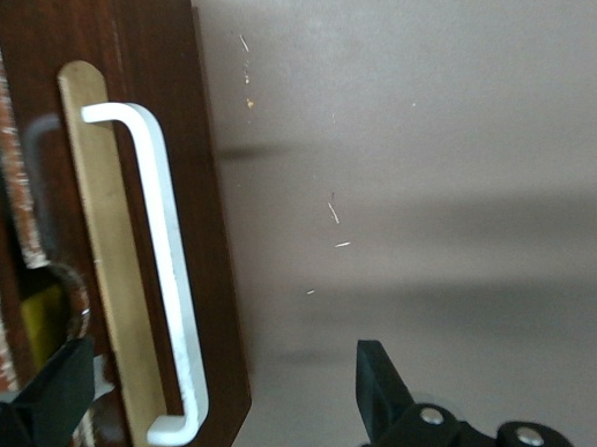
(1) How far should I advance the hand so its fingertips are level with the white handle @ (170, 430)? No need to be exact. Answer in a sentence.
Solution: The forward offset of the white handle @ (170, 430) from the gripper's fingertips along the gripper's pointing direction is 40 mm.
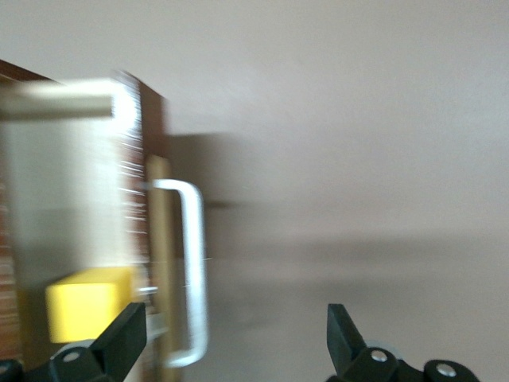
(2) How far should I advance the hand so its fingertips are level with the handle @ (180, 358)? No need to be exact. Answer in a sentence.
Solution: The forward offset of the handle @ (180, 358) from the gripper's fingertips along the gripper's pointing direction is 103 mm.
